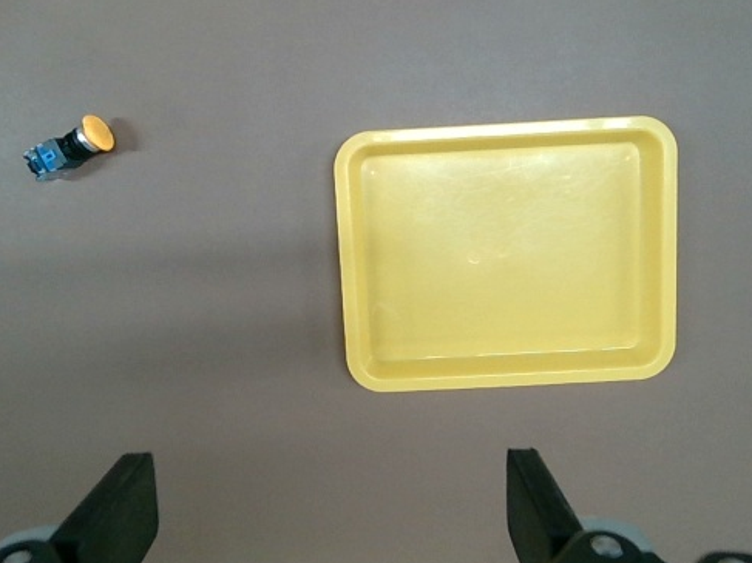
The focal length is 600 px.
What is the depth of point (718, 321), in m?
0.622
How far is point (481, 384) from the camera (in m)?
0.612
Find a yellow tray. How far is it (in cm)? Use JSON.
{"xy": [510, 249], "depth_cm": 61.8}
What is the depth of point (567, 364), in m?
0.617
